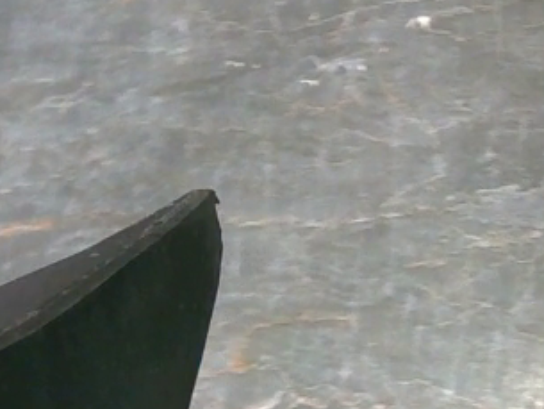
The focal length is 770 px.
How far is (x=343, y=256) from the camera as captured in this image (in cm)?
38.8

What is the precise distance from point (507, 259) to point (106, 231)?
26.1 cm

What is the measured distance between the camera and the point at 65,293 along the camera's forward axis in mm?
103

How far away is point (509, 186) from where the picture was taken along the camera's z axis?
341mm

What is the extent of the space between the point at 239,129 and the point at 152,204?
70 millimetres

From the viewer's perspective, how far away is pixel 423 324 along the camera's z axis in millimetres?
351

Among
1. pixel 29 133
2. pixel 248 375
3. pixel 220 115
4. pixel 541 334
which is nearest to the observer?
pixel 541 334

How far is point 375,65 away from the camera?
40.9cm

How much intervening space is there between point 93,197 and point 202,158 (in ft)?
0.285

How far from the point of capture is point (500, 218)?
340 millimetres

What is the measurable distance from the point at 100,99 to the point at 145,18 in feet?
0.201

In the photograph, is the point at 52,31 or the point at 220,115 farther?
the point at 52,31

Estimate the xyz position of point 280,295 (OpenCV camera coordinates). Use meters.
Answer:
(0.007, 0.045, 0.405)

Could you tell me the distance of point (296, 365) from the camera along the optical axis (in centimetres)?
38.7

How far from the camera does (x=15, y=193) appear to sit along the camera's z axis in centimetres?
56.8

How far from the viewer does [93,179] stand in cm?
52.4

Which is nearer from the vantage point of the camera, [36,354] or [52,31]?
[36,354]

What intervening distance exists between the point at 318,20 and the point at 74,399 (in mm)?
370

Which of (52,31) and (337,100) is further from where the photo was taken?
(52,31)

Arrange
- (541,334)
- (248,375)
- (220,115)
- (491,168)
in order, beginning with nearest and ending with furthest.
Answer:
(541,334) < (491,168) < (248,375) < (220,115)

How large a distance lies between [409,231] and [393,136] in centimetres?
5.2

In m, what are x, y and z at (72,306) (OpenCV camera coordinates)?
(-0.022, 0.012, 0.100)

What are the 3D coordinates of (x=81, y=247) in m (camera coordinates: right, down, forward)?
(-0.111, 0.024, 0.511)
